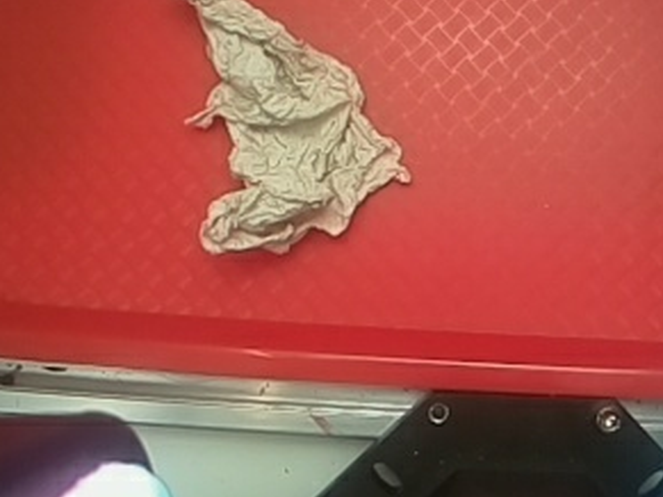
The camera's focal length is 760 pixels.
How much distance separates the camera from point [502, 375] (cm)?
~26.8 cm

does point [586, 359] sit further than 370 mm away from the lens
no

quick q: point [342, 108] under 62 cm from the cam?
yes

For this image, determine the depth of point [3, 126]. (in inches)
~12.0 in

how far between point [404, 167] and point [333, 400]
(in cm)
~9.2 cm

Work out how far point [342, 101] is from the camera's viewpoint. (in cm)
~27.7 cm

